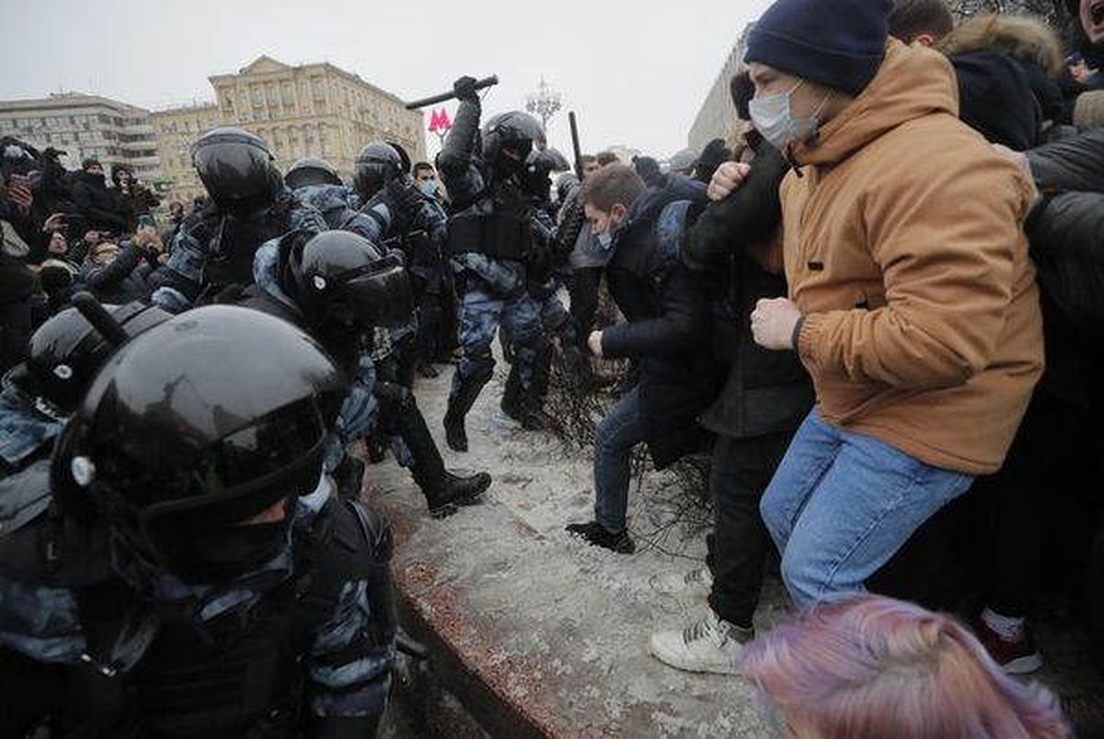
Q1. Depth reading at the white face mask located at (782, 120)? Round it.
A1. 45in

